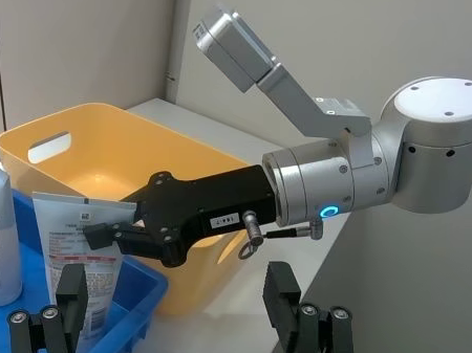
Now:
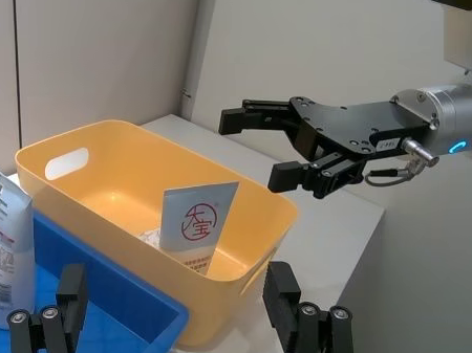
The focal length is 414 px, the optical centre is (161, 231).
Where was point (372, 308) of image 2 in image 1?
[359, 281]
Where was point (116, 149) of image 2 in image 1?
[98, 131]
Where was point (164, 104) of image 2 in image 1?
[149, 88]
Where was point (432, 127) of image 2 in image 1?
moved
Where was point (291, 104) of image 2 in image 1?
moved
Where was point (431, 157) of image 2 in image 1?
moved
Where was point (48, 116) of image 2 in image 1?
[31, 102]
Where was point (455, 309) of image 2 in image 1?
[438, 278]
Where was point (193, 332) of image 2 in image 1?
[172, 300]
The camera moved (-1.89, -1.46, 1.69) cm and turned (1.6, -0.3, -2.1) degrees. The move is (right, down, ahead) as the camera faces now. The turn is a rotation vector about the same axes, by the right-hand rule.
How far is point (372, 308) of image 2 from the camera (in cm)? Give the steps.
Match in image 1: (359, 281)
Lens distortion: small
Without the rotation = (359, 281) rotated by (-1.6, 0.3, 2.1) degrees = (360, 300)
Parallax in x = 360 - 372 = -12 px
Pixels from centre = 360 - 161 = 199 px
Depth = (focal length · move right - pixels from centre · move ahead) / parallax = (414 · (-1.89) - 199 · 1.69) / (-12) = (-782.46 - 336.31) / (-12) = -1118.77 / (-12) = 93.2 cm
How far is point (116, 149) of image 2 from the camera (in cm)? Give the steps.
Match in image 1: (98, 131)
Lens distortion: small
Without the rotation = (98, 131) rotated by (-1.6, 0.3, 2.1) degrees = (104, 141)
Parallax in x = 104 - 116 = -12 px
Pixels from centre = 104 - 161 = -57 px
Depth = (focal length · move right - pixels from centre · move ahead) / parallax = (414 · (-1.89) - (-57) · 1.69) / (-12) = (-782.46 - (-96.33)) / (-12) = -686.13 / (-12) = 57.2 cm
